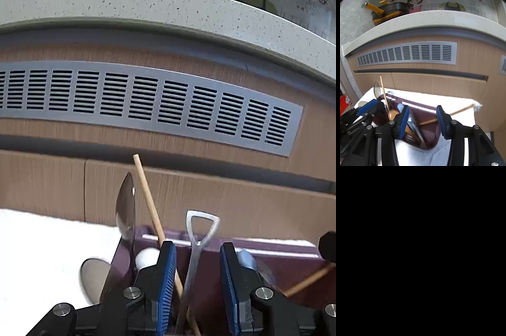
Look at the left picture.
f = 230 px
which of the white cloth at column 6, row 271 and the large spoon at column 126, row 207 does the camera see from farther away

white cloth

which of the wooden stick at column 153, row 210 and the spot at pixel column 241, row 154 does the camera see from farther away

spot at pixel column 241, row 154

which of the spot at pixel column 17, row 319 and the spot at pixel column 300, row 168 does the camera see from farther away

spot at pixel column 300, row 168

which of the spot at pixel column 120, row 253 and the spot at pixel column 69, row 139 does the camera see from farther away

spot at pixel column 69, row 139

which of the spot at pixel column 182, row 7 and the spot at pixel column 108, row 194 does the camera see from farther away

spot at pixel column 108, row 194

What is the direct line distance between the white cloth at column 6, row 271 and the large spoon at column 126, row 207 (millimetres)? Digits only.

199

